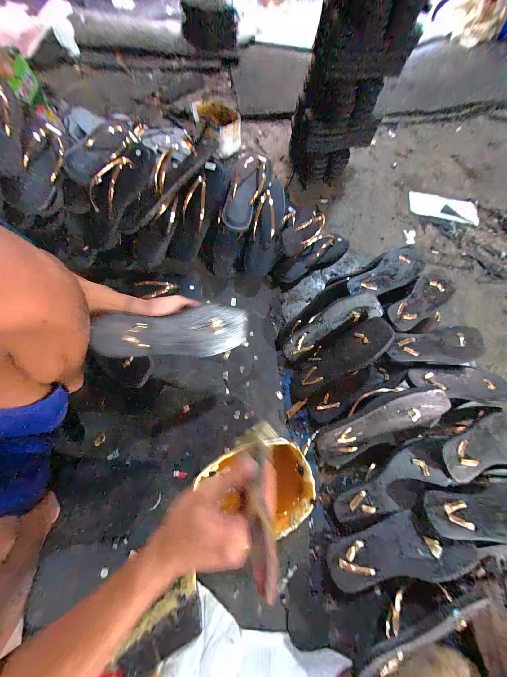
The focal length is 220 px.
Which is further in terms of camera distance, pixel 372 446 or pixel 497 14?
pixel 497 14

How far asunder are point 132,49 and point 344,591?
80.02 inches

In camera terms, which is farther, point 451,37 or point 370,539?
point 451,37

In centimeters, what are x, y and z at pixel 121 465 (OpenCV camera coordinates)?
(-25.5, 24.5, 42.8)

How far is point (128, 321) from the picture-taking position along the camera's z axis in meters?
0.335

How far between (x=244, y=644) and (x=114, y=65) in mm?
2123

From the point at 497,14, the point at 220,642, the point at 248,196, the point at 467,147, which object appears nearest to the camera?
the point at 220,642

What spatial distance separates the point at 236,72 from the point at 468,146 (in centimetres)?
104.7

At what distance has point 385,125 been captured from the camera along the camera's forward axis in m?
0.946

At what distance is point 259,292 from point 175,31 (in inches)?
68.06

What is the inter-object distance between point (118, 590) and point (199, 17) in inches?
80.89

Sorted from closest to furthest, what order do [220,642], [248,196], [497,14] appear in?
[220,642] → [248,196] → [497,14]

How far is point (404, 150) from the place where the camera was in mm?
831

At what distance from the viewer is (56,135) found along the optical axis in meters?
0.486

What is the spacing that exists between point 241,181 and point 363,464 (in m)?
0.711

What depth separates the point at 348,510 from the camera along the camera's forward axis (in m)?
0.424

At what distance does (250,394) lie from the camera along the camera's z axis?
0.508m

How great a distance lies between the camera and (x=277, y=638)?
1.163 feet

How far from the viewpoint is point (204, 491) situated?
0.801ft

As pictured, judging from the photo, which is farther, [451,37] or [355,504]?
[451,37]

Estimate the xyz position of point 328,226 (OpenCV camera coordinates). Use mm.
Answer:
(249, -374, 740)

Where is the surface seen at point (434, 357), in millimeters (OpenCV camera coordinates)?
(390, 42, 476)

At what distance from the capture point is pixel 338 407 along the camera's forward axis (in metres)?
0.485
